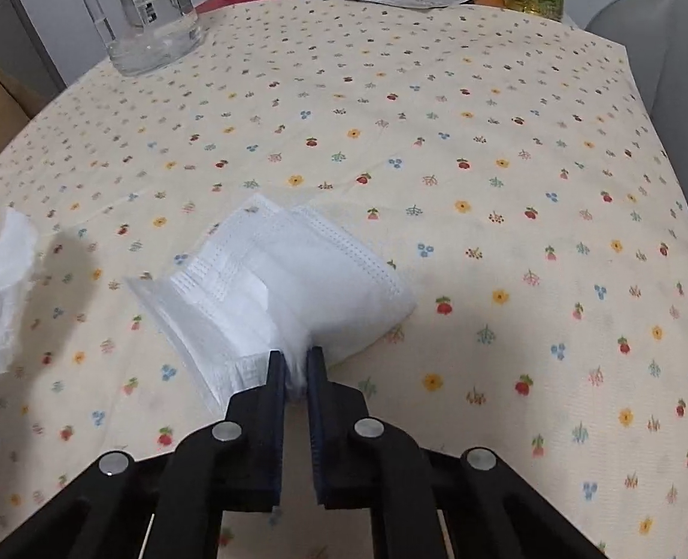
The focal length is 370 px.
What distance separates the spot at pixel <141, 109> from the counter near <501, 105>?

Just about 301mm.

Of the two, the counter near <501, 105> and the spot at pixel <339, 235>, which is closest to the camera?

Going with the spot at pixel <339, 235>.

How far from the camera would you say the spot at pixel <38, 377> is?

138mm, roughly.

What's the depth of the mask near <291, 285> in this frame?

I'd estimate 130mm.

